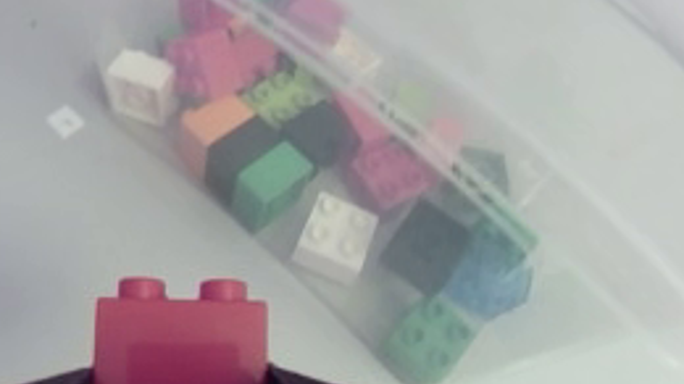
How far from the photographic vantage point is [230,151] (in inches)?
9.47

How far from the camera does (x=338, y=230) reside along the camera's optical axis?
0.23 m

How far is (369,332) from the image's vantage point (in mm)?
264

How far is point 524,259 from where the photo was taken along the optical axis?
160mm

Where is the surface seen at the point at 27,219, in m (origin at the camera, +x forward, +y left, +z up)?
(0.261, 0.151, -0.013)

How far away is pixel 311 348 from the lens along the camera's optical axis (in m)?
0.27

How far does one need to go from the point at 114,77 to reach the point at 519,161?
0.698 feet

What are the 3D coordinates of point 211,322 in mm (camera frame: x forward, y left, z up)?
(103, 23, -23)

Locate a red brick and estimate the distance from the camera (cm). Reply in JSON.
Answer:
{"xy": [185, 340], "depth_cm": 10.1}

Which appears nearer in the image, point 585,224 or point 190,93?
point 585,224

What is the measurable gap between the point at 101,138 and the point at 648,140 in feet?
0.93

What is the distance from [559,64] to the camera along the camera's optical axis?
28.6 cm

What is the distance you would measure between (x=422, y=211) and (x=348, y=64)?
0.06m

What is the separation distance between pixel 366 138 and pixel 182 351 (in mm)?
94

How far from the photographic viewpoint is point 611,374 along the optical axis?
12.12 inches

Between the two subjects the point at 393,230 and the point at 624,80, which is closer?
the point at 393,230

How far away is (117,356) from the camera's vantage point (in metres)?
0.10

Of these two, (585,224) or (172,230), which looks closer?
(585,224)
